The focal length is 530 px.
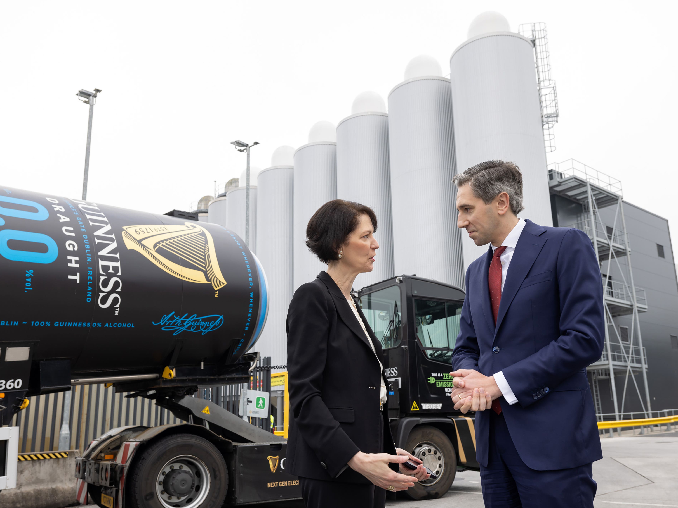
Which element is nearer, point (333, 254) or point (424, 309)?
point (333, 254)

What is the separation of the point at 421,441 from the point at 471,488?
6.59ft

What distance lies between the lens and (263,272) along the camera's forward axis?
6.74 meters

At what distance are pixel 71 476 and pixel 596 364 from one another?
21.8 m

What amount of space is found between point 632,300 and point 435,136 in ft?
42.4

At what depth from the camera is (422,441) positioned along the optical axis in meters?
7.91

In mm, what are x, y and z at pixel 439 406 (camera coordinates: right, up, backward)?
(1526, -2328, -8137)

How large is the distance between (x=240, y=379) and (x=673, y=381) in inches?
1231

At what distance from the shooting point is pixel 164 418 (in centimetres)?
1003

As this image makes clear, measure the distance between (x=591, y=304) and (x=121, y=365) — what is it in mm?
4993

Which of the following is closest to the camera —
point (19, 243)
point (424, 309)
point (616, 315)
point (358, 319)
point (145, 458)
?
point (358, 319)

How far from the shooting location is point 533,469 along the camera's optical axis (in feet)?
7.03

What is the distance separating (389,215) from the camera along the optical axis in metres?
27.7

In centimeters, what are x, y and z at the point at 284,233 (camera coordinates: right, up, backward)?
(-335, 128, -3249)

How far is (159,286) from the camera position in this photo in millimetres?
5660

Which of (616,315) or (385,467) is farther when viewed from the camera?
(616,315)

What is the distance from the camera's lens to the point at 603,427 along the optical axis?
2079 centimetres

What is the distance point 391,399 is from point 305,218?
74.8ft

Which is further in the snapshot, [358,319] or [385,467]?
[358,319]

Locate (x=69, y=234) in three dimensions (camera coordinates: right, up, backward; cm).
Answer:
(-262, 19, -520)

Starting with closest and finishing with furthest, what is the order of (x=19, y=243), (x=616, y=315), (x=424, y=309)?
(x=19, y=243) < (x=424, y=309) < (x=616, y=315)

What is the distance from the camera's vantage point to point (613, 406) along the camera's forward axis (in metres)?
25.2

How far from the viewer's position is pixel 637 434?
2350cm
